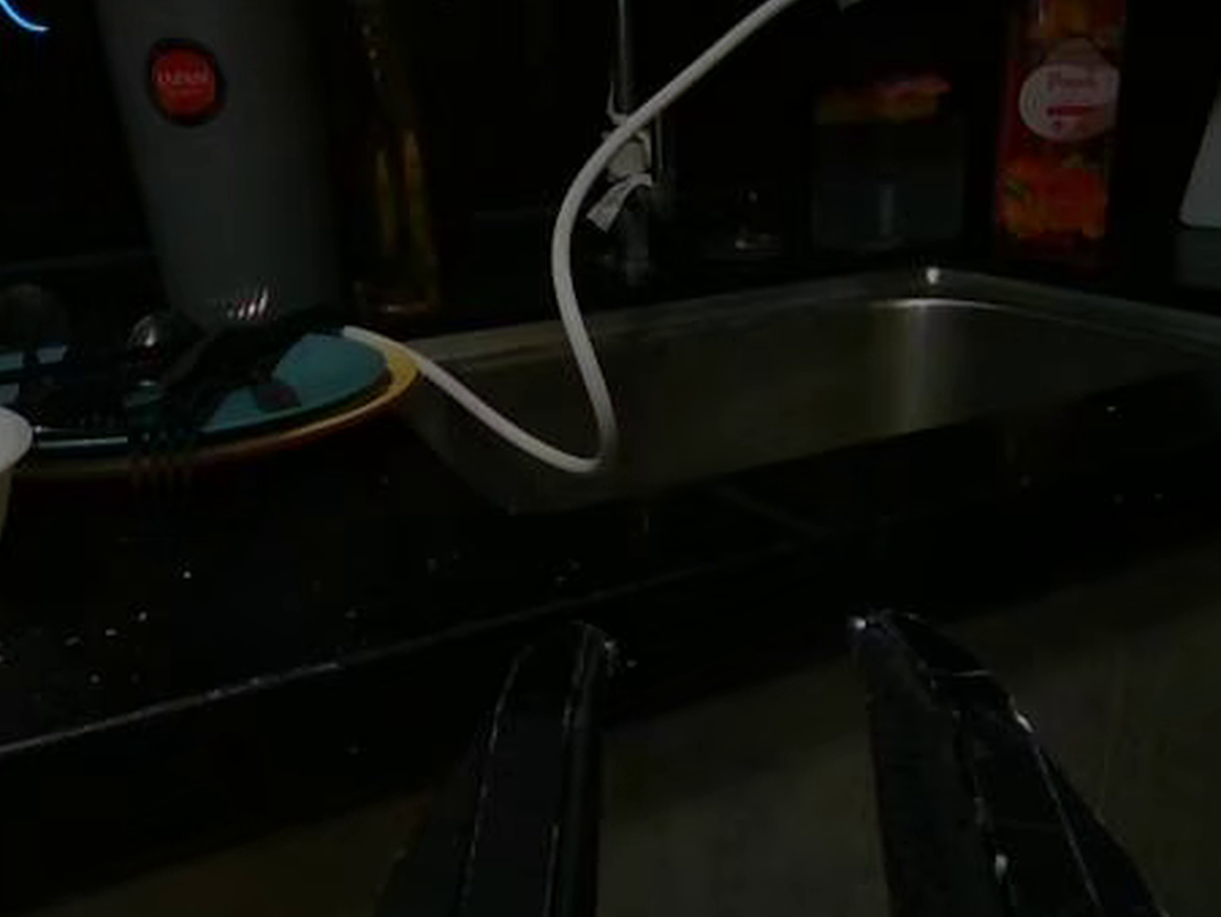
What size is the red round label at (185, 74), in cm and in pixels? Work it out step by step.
True span ≈ 4.5 cm
Endpoints: (185, 42), (185, 126)
Span in pixels = 126 − 42 = 84 px
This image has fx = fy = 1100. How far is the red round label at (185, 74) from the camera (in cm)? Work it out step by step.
Depth = focal length × true span ÷ span in pixels = 1100 × 4.5 ÷ 84 = 58.9 cm
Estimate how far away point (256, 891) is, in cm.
33.4
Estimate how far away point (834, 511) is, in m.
0.382
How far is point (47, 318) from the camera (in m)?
0.575
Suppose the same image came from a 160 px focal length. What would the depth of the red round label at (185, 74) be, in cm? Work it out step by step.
Depth = focal length × true span ÷ span in pixels = 160 × 4.5 ÷ 84 = 8.6 cm
